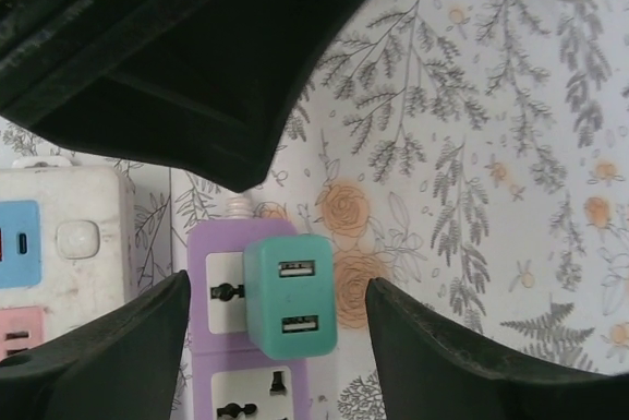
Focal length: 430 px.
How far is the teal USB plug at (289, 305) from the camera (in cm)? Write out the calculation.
Real size ≈ 3.9 cm
Edge pixels: (286, 237), (293, 357)
Size in the image = √((293 - 286)² + (357 - 237)²) = 120 px
Distance = focal length × real size / size in the image = 430 × 3.9 / 120 = 14.0 cm
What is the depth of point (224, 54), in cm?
8.9
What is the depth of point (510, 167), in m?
0.250
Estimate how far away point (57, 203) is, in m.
0.172
